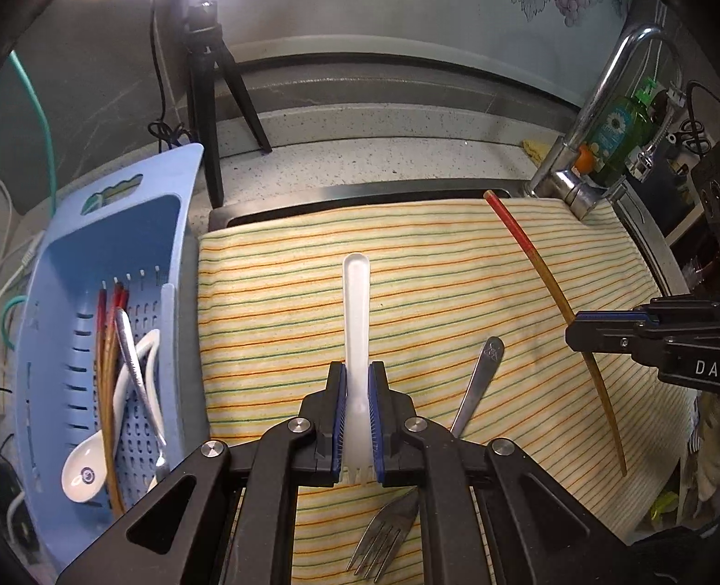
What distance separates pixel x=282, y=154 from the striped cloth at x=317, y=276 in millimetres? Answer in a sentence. The distance separating pixel x=282, y=154 and the striped cloth at x=317, y=276 is roughly 208 mm.
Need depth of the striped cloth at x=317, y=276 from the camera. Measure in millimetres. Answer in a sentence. The camera sees the striped cloth at x=317, y=276 at a depth of 192 mm.
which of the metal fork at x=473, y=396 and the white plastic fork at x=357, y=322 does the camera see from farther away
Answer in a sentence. Out of the metal fork at x=473, y=396 and the white plastic fork at x=357, y=322, the one further from the camera is the metal fork.
